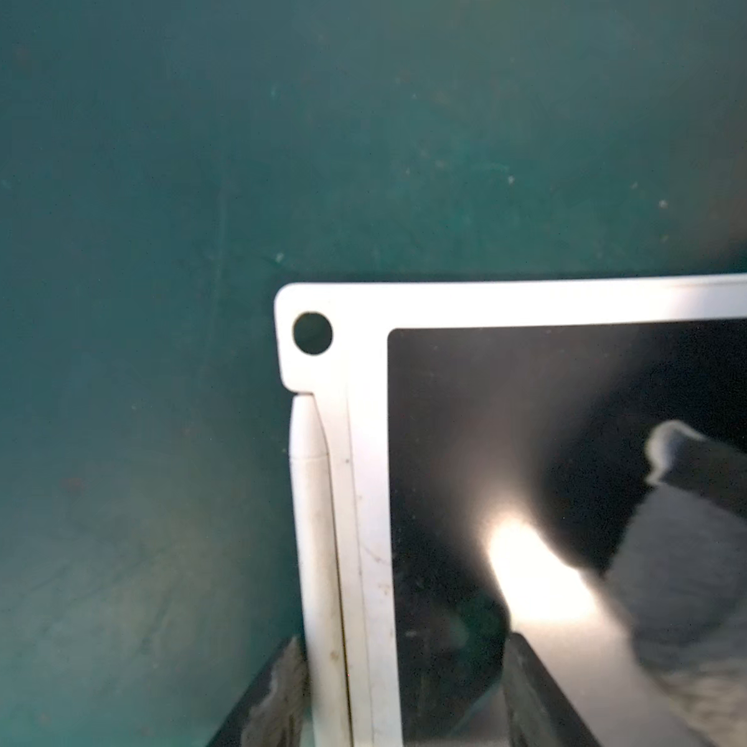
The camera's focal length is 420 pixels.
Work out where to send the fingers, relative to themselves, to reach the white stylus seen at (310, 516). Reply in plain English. 2.0 cm to the left, 2.7 cm up and 0.9 cm forward to reach the white stylus seen at (310, 516).
